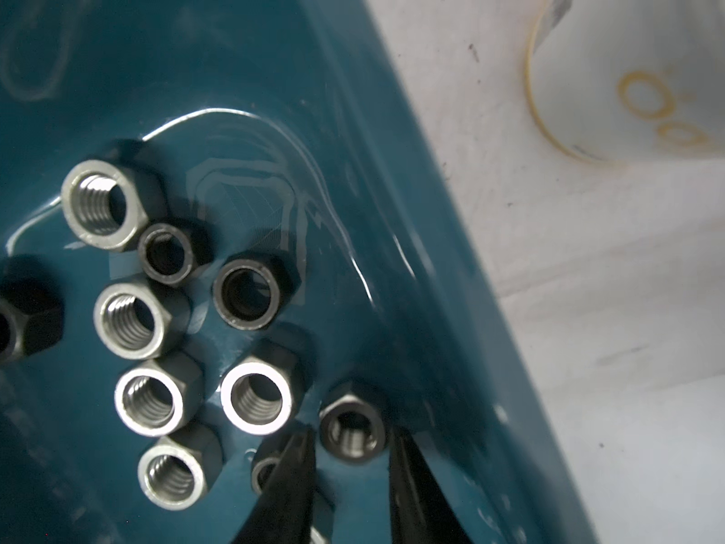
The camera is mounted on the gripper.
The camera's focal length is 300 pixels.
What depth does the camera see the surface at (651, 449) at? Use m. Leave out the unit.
0.104
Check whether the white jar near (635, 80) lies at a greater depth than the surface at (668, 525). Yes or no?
No
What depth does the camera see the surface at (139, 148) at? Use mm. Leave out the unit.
91
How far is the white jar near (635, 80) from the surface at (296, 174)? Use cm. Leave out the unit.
7.6
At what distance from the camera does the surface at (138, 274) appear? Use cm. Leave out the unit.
9.3
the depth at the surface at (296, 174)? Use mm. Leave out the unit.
90
